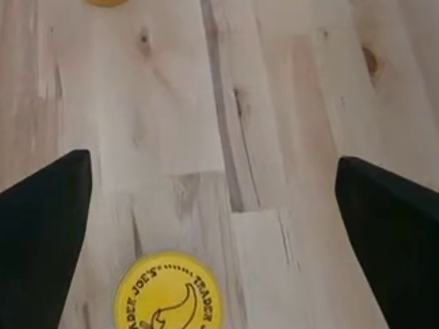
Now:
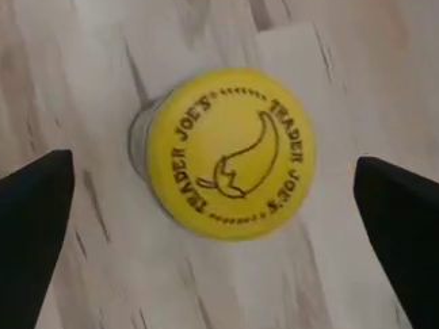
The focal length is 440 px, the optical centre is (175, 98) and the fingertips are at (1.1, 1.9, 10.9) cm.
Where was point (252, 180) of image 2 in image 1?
[175, 328]
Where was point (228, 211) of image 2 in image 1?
out of view
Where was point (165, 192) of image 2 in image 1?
[120, 327]
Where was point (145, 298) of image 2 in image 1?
out of view
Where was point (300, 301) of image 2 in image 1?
out of view
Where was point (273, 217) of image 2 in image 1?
out of view
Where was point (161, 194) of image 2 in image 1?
[118, 328]
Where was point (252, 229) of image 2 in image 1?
out of view
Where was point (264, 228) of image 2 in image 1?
out of view
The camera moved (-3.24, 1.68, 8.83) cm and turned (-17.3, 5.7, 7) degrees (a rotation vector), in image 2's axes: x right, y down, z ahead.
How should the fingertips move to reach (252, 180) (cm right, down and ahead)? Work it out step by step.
Match in image 1: (175, 328)
Lens distortion: small
Corrected for the turn = (175, 328) rotated by (17.3, -5.7, -7) degrees = (151, 179)
Parallax in x = 151 - 252 = -101 px
Pixels from centre = 151 - 175 = -24 px
Depth = (focal length × move right - pixels from centre × move ahead) / parallax = (440 × (-3.24) - (-24) × 8.83) / (-101) = (-1425.6 - (-211.92)) / (-101) = -1213.68 / (-101) = 12.0 cm
Right of the camera = (x - centre x) × depth / focal length = (252 - 175) × 12.0 / 440 = 2.1 cm
Down from the camera = (y - centre y) × depth / focal length = (180 - 98) × 12.0 / 440 = 2.2 cm
From the fingertips = (right, down, depth) - fingertips = (2.1, 2.2, 12.0) - (1.1, 1.9, 10.9) = (1.0, 0.3, 1.1) cm
Between the fingers? maybe
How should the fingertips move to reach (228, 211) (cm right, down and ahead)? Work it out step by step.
Match in image 1: out of view, so can't triangulate
Estimated depth ≈ 11.9 cm
Right of the camera = (x - centre x) × depth / focal length = (228 - 175) × 11.9 / 440 = 1.4 cm
Down from the camera = (y - centre y) × depth / focal length = (211 - 98) × 11.9 / 440 = 3.1 cm
From the fingertips = (right, down, depth) - fingertips = (1.4, 3.1, 11.9) - (1.1, 1.9, 10.9) = (0.3, 1.2, 1.0) cm
Between the fingers? maybe
